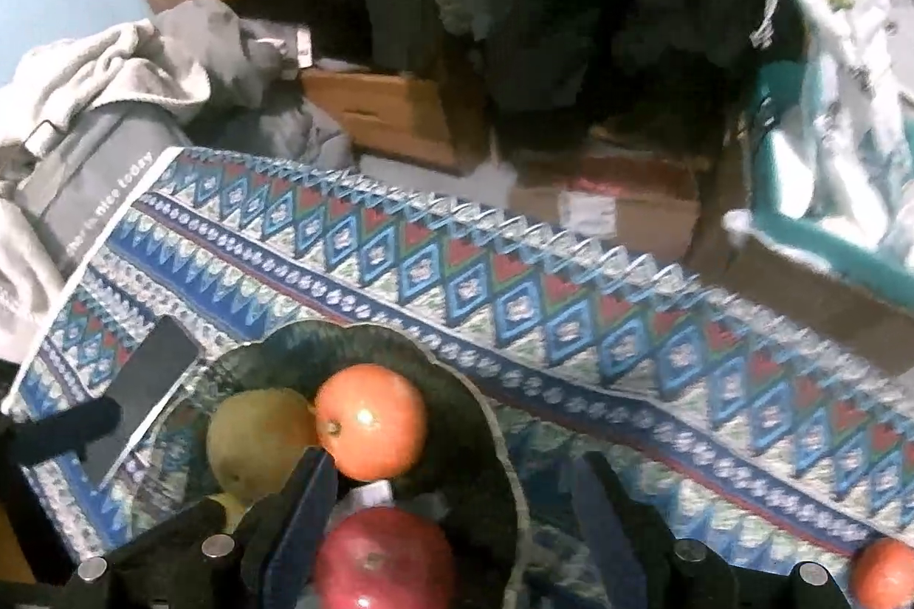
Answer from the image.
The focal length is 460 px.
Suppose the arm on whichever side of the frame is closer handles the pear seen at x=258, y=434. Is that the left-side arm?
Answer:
Yes.
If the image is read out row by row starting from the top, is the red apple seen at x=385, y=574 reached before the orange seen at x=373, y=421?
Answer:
No.
